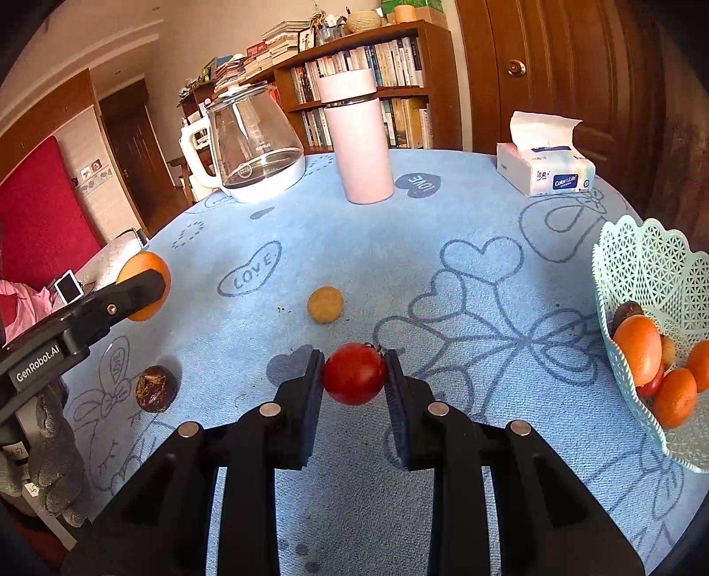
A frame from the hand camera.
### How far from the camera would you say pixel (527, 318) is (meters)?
Roughly 0.164 m from the viewpoint.

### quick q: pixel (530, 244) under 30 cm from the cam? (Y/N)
Y

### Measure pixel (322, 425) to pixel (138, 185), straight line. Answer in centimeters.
Just about 516.3 cm.

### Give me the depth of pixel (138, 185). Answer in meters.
The camera is 3.320 m from pixel (138, 185).

